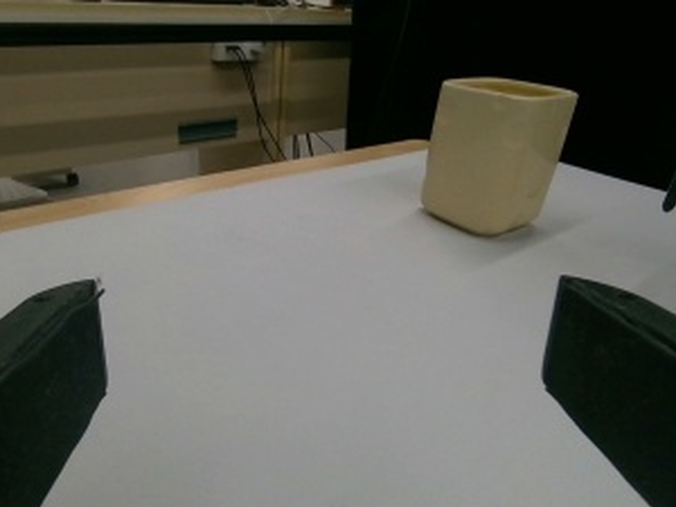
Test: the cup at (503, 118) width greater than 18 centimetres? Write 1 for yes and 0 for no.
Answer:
0
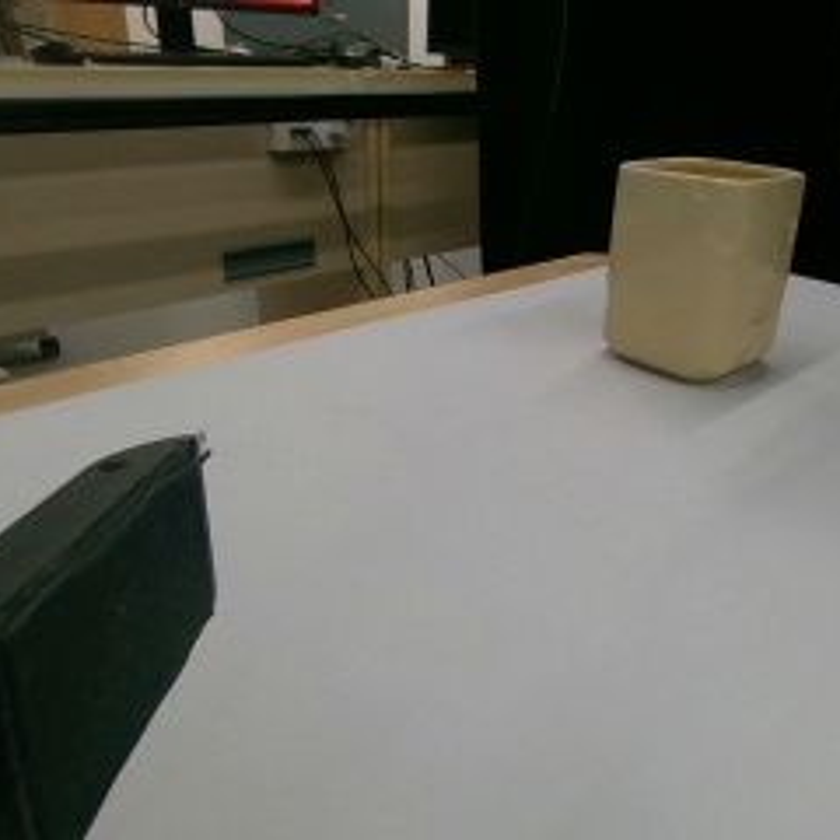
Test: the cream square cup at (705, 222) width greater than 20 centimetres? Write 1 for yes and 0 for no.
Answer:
0
